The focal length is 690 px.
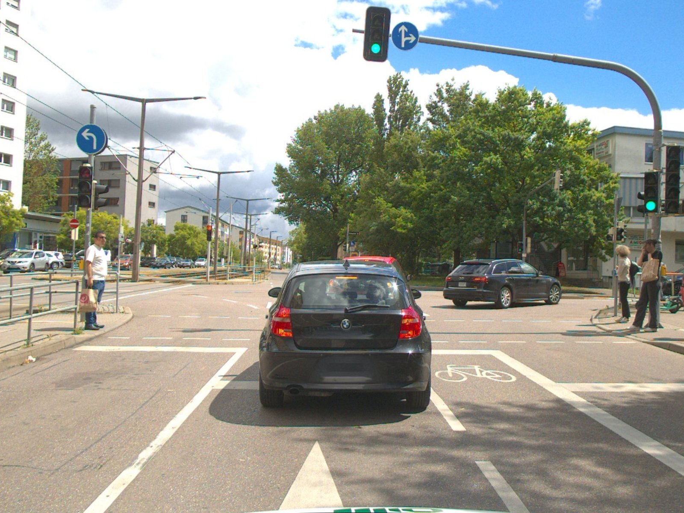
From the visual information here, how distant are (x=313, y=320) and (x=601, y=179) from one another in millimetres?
41496

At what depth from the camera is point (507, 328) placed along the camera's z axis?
47.7ft

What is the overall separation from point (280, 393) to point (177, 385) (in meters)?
1.86

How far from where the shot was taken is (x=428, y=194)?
50.5 m

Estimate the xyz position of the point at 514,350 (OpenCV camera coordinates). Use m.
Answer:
(2.78, 1.44, 11.05)

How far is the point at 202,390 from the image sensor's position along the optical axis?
7642mm

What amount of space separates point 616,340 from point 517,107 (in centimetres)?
3287

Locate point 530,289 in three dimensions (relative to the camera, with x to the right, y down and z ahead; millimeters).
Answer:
(5966, 978, 21715)

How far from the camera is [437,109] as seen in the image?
2256 inches

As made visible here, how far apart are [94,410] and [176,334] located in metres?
5.96

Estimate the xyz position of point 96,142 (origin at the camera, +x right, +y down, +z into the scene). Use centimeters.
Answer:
(-504, -224, 1425)

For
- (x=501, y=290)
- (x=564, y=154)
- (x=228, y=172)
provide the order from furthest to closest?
(x=228, y=172), (x=564, y=154), (x=501, y=290)

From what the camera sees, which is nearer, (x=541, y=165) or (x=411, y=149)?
(x=541, y=165)

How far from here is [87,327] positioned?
12.7 metres

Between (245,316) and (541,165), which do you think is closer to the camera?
(245,316)

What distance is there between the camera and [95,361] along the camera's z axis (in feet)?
31.8

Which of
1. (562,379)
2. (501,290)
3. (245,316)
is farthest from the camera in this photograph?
(501,290)

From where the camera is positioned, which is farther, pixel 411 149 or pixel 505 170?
pixel 411 149

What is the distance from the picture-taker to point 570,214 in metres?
40.7

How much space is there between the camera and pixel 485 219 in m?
41.5

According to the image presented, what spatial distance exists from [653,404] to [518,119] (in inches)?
1529

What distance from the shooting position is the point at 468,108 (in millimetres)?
54581

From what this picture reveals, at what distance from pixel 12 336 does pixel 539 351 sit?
887cm
